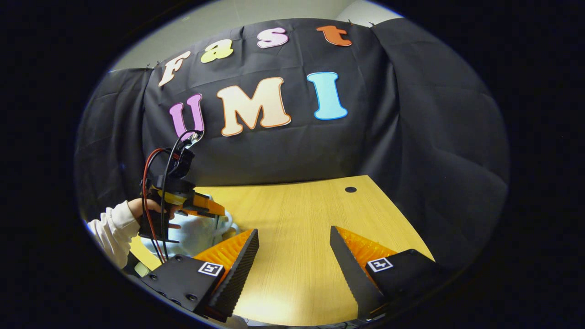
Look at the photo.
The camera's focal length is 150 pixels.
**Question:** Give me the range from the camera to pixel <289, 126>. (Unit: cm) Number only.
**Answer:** 68.5

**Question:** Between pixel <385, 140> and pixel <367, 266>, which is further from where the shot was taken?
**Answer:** pixel <385, 140>

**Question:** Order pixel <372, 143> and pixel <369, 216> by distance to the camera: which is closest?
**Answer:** pixel <369, 216>

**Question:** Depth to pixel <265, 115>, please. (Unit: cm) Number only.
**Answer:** 67.3

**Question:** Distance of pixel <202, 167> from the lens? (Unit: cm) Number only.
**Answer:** 76.3

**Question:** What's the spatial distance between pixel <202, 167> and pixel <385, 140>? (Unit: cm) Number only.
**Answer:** 108.4

